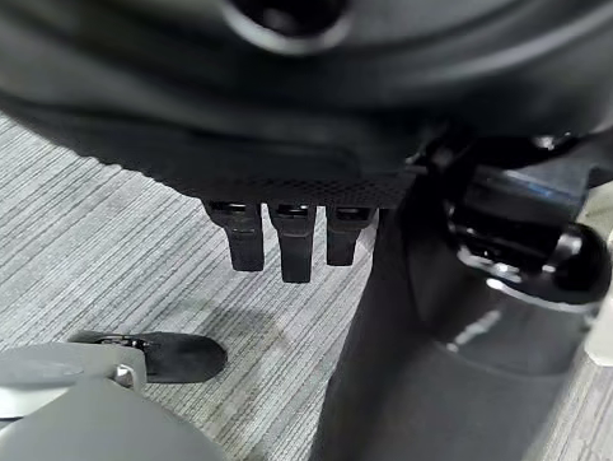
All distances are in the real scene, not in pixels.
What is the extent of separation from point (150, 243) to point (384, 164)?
21.99 inches

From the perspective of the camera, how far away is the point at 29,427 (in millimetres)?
164

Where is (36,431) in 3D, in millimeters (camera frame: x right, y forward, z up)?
(-110, 159, -82)

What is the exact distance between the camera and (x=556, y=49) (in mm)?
47

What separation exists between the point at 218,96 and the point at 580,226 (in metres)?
0.063

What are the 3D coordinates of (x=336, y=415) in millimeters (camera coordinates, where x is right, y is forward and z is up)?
(8, 101, -51)

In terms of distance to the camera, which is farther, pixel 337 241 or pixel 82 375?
pixel 82 375

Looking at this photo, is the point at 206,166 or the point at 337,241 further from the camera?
the point at 337,241

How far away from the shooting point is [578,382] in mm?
713

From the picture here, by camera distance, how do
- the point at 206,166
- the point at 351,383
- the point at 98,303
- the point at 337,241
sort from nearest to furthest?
the point at 206,166, the point at 351,383, the point at 337,241, the point at 98,303

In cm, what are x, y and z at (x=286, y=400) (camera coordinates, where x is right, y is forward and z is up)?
(-3.0, 56.8, -25.9)

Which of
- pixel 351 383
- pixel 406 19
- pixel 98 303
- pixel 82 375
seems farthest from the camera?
pixel 98 303

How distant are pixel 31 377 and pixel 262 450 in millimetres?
385

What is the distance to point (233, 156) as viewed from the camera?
0.067m

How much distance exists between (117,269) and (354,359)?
21.10 inches

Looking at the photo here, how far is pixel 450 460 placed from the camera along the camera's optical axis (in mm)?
78

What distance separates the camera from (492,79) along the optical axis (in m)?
0.050

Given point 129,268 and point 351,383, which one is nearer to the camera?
point 351,383

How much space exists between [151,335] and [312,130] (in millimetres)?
537

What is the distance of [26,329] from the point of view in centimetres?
51.4

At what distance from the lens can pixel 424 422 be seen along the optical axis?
0.077 meters

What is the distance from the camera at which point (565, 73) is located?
0.161 feet
